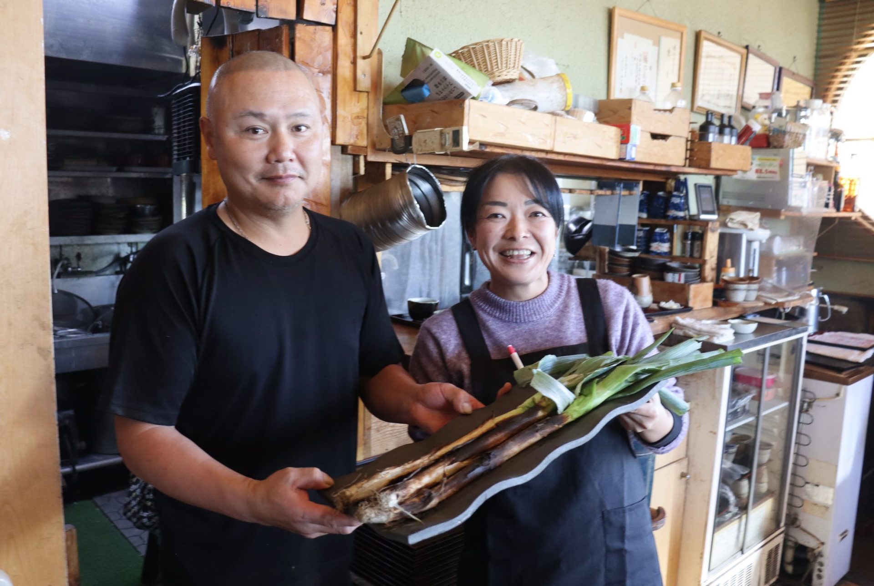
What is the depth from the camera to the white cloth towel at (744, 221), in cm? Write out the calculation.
Edges: (725, 220), (759, 223)
True size parallel to the image plane ≈ 22.7 cm
Size in pixels = √((759 - 725)² + (223 - 220)²) = 34 px
Focal length ≈ 670 px
Depth = focal length · true size / size in pixels = 670 · 22.7 / 34 = 447.3 cm
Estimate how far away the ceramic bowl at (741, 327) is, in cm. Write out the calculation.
Edges: (728, 321), (757, 325)
True size parallel to the image plane ≈ 14.1 cm
Size in pixels = √((757 - 728)² + (325 - 321)²) = 29 px
Depth = focal length · true size / size in pixels = 670 · 14.1 / 29 = 325.8 cm
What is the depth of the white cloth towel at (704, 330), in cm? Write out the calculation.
Edges: (671, 323), (734, 335)
True size parallel to the image plane ≈ 29.3 cm
Size in pixels = √((734 - 671)² + (335 - 323)²) = 64 px
Depth = focal length · true size / size in pixels = 670 · 29.3 / 64 = 306.7 cm
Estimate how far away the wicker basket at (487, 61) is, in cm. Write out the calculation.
Edges: (449, 54), (522, 54)
True size parallel to the image plane ≈ 28.9 cm
Size in pixels = 522 - 449 = 73 px
Depth = focal length · true size / size in pixels = 670 · 28.9 / 73 = 265.2 cm
